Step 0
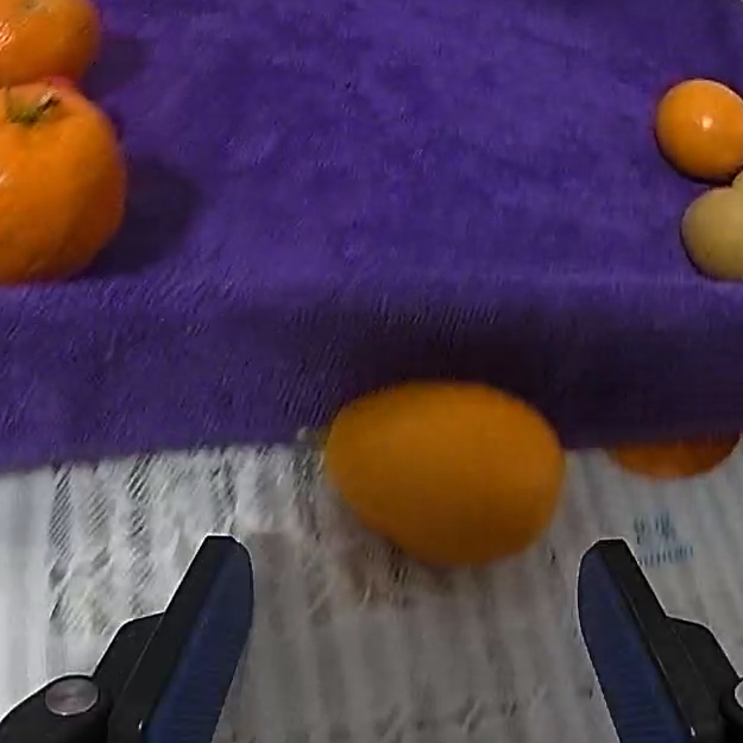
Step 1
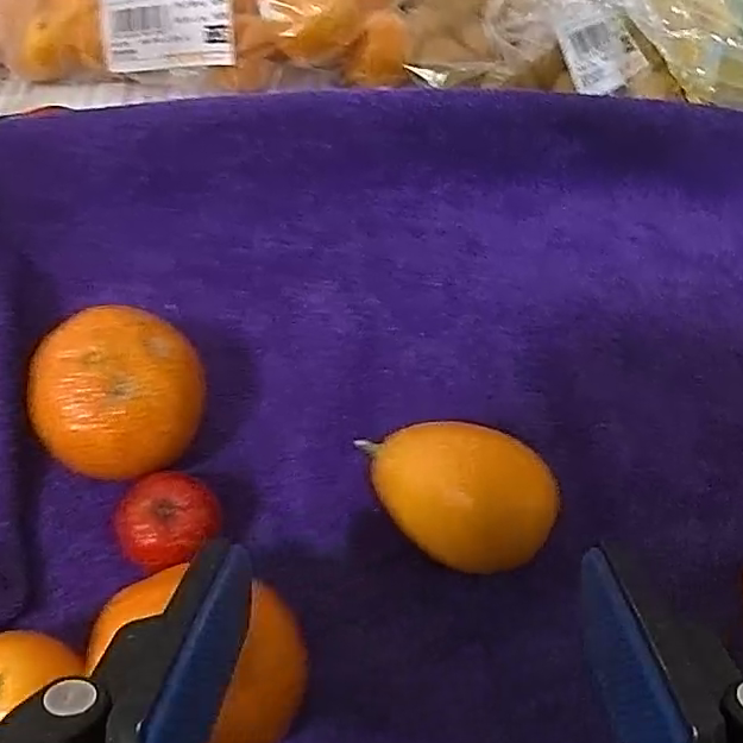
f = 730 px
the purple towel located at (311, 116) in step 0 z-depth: 19.8 cm
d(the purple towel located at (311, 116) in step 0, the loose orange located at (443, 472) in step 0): 12.4 cm
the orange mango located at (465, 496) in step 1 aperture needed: 3.7 cm
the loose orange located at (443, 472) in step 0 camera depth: 11.7 cm
